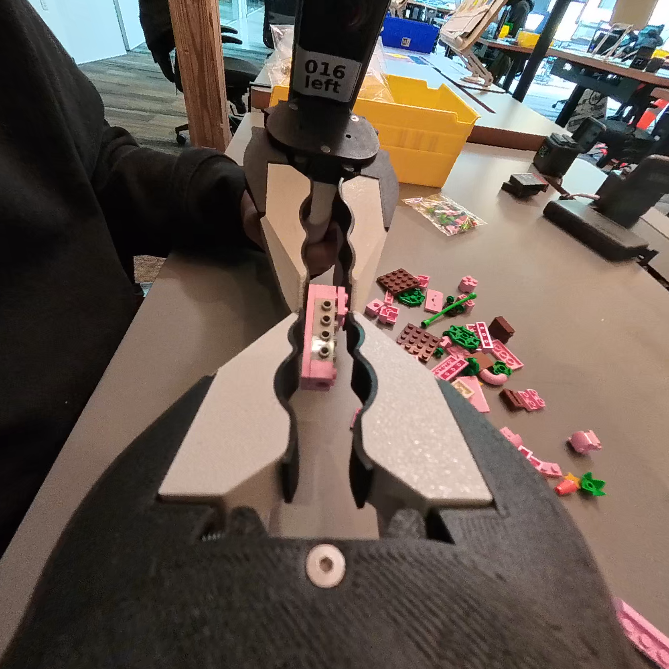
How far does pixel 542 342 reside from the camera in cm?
30.8

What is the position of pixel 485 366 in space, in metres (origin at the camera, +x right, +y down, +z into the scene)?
(0.122, 0.027, 0.265)

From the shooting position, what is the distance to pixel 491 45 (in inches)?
129.38

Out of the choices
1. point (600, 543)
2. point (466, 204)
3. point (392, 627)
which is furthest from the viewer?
point (466, 204)

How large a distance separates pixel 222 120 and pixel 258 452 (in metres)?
2.072

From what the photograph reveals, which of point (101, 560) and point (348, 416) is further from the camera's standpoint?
point (348, 416)

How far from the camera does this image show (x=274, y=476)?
0.068 metres

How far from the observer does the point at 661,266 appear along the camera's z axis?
0.450 meters

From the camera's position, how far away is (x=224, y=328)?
0.264m

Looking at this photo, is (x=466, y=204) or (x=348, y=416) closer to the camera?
(x=348, y=416)

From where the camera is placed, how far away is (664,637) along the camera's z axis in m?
0.158

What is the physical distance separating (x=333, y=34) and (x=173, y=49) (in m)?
2.360

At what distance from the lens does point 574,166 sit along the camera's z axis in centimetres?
71.9

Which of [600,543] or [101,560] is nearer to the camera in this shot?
[101,560]

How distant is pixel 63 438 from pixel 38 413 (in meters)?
0.022

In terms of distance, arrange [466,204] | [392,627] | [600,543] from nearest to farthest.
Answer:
[392,627], [600,543], [466,204]

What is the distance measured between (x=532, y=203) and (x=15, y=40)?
619mm

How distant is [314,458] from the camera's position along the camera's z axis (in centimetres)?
20.1

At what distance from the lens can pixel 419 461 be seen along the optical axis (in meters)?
0.070

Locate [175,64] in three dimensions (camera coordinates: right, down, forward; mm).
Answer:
(-900, -1517, 1849)

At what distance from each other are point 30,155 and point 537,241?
0.527 metres

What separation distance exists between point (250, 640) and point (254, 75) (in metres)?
2.553

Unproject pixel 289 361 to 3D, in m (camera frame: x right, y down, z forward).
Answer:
(-0.014, 0.009, 0.100)
